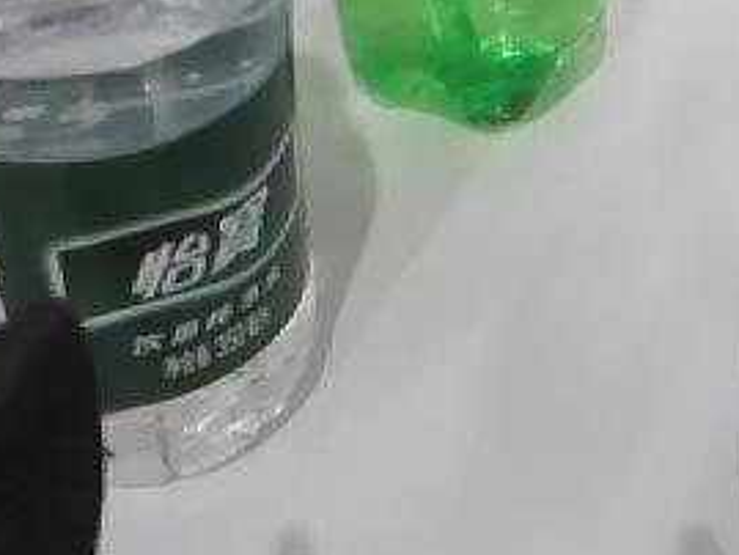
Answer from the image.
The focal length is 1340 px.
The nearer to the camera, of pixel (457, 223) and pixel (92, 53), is pixel (92, 53).
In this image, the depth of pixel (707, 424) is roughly 23.0 cm.
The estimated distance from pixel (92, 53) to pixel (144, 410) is 6.6 cm.
